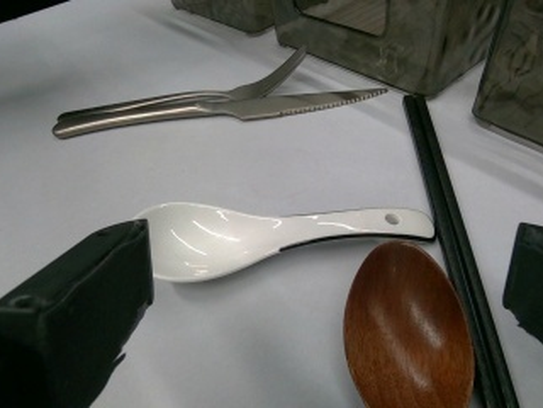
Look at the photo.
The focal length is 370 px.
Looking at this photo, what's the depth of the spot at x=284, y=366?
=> 0.133 m, roughly.
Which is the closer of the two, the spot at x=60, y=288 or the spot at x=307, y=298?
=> Looks like the spot at x=60, y=288.
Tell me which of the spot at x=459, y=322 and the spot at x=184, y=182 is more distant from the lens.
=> The spot at x=184, y=182 is farther.
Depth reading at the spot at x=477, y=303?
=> It's roughly 0.133 m from the lens.
